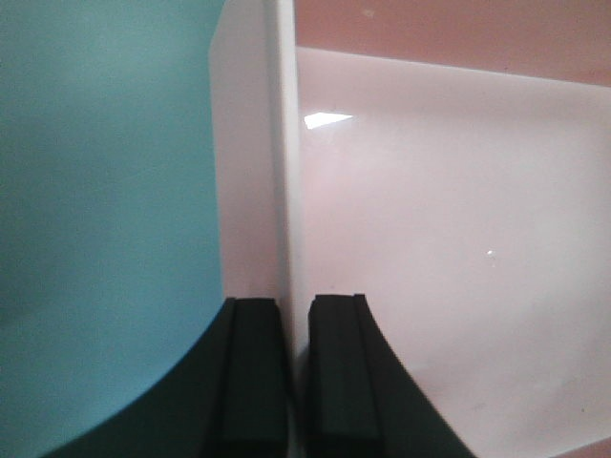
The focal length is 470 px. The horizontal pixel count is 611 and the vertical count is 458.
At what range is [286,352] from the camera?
0.089 meters

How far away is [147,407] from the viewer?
0.067m

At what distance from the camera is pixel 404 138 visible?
24.3cm

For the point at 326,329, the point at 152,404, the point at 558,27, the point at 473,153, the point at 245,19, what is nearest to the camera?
the point at 152,404

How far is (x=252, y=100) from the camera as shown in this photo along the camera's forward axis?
129mm

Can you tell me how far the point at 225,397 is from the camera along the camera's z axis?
73 millimetres

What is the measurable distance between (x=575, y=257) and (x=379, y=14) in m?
0.172

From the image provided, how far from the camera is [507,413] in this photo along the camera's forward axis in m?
0.235

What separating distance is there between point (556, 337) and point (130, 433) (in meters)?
0.249

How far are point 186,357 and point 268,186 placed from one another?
4.8 cm

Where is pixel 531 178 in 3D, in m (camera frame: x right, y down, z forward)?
(0.129, -0.016, 0.259)

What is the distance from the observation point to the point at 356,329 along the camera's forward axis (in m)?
0.089

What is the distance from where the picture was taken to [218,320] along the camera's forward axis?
0.094 meters

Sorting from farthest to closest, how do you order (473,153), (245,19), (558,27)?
(473,153) > (558,27) > (245,19)

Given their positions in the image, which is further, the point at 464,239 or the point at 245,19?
the point at 464,239

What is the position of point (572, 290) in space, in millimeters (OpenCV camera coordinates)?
(151, 45, 258)

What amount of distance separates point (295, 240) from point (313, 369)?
3.0 centimetres

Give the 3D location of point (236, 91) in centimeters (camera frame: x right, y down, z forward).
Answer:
(-1.9, -3.8, 15.3)

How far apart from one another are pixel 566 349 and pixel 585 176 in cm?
9.7

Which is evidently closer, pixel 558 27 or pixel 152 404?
pixel 152 404

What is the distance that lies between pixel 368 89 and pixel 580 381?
192 mm

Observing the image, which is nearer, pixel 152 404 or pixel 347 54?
pixel 152 404

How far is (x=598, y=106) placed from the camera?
10.62 inches
